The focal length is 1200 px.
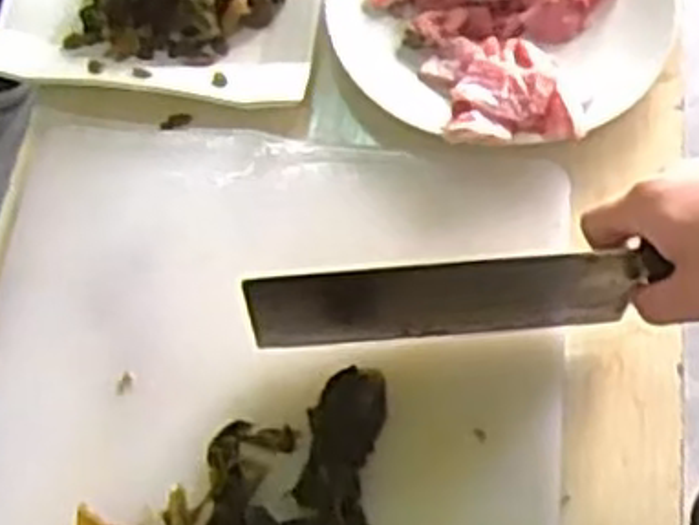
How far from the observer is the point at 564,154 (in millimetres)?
681

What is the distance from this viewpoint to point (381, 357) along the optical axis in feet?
2.098

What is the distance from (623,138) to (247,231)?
0.225 m

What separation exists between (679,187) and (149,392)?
0.970 feet

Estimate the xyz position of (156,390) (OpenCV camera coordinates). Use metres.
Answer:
(-0.102, 0.067, 0.646)

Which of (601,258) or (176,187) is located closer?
(601,258)

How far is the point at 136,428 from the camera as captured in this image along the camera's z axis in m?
0.636

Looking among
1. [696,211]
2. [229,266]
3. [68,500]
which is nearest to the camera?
[696,211]

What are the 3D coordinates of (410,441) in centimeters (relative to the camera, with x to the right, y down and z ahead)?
(3.2, 9.2, 62.1)

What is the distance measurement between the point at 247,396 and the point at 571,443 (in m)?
0.171

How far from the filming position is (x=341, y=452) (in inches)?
23.91

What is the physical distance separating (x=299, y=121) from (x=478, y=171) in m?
0.112

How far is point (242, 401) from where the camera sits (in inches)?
25.11

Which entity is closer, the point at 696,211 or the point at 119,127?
the point at 696,211

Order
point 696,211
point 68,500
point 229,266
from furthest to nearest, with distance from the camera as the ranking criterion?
point 229,266 > point 68,500 > point 696,211

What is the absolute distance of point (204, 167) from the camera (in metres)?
0.697

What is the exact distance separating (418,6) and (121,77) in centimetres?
18.7

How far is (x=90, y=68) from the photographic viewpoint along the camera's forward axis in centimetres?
72.9

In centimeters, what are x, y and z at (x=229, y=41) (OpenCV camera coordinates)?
(-7.5, -13.8, 74.3)

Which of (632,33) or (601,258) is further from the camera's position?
(632,33)

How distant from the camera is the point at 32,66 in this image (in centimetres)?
74.4

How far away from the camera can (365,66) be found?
0.715 metres

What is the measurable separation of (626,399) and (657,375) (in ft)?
0.071
